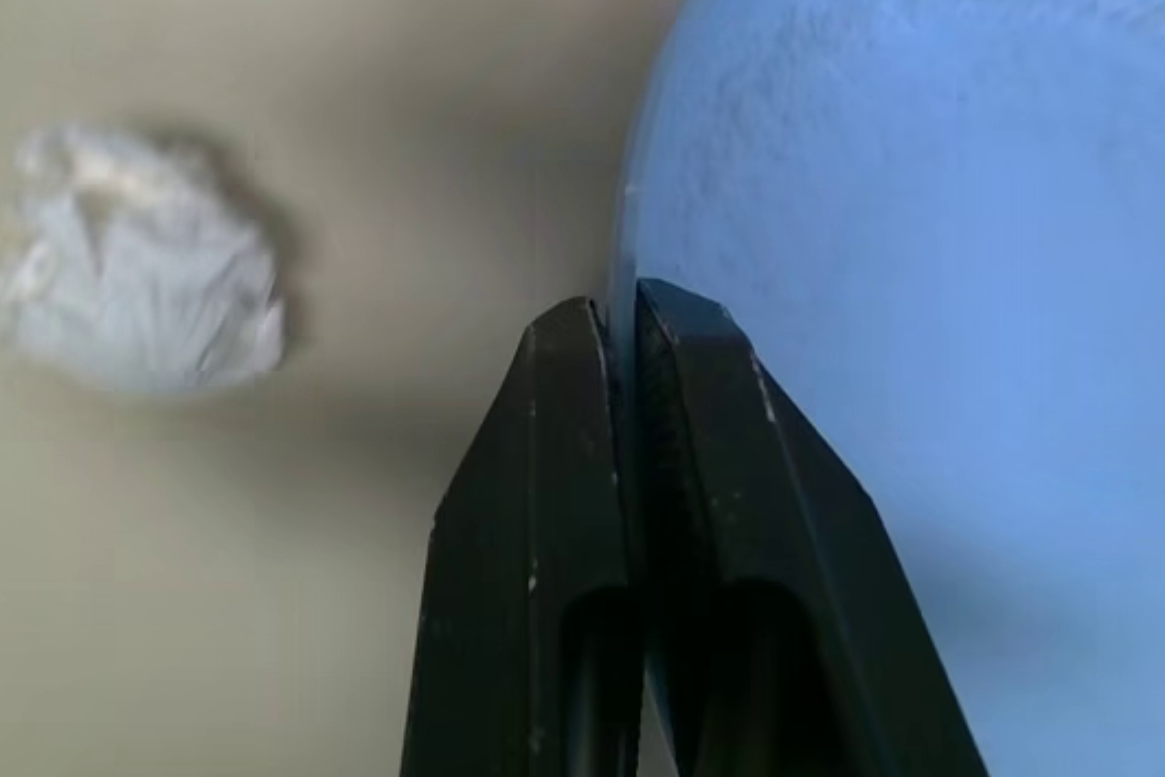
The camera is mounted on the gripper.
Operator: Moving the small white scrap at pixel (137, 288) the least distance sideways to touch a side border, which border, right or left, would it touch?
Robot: left
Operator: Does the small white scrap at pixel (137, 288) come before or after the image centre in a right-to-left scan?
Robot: after
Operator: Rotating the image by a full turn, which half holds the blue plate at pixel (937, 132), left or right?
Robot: right
